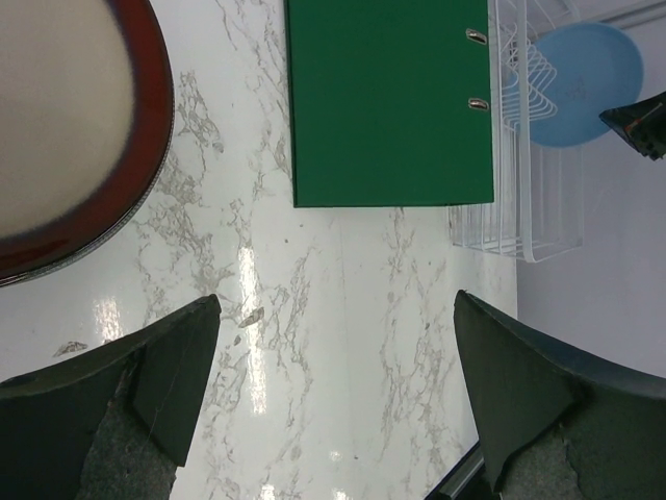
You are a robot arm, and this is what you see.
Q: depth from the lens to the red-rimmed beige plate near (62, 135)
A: 21 centimeters.
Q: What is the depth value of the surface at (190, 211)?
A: 29 centimeters.
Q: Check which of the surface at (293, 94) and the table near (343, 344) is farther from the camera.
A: The table near (343, 344).
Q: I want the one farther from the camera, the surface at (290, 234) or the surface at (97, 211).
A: The surface at (290, 234).
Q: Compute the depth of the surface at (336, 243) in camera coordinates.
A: 40 centimeters.
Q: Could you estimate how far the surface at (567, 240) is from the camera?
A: 80 centimeters.
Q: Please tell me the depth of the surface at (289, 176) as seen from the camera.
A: 35 centimeters.
